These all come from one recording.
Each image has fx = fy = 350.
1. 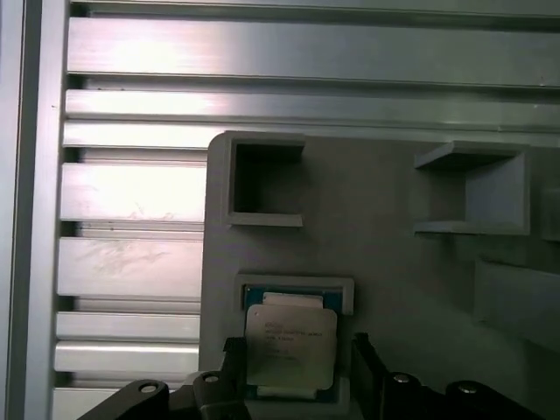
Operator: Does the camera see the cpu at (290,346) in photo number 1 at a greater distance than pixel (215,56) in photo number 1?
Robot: No.
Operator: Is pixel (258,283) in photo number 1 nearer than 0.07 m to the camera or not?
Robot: No.
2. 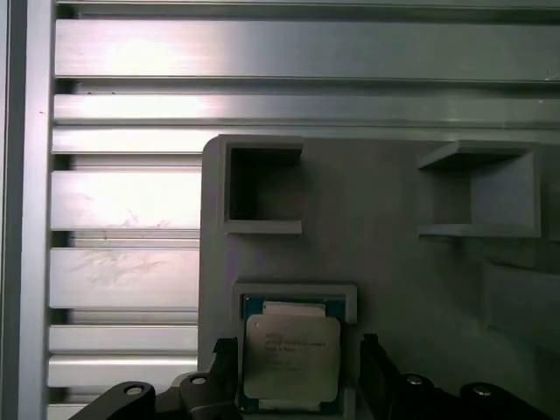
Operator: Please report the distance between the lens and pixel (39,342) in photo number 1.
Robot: 0.182 m.
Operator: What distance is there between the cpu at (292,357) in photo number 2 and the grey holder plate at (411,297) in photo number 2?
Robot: 0.066 m.
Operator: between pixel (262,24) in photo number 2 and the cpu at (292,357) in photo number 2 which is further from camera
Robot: Pixel (262,24) in photo number 2.
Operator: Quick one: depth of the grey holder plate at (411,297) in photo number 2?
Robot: 0.171 m.
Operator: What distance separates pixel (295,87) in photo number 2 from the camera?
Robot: 0.182 m.
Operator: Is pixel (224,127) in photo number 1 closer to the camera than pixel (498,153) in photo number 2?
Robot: No.
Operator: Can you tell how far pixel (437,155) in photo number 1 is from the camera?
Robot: 0.155 m.
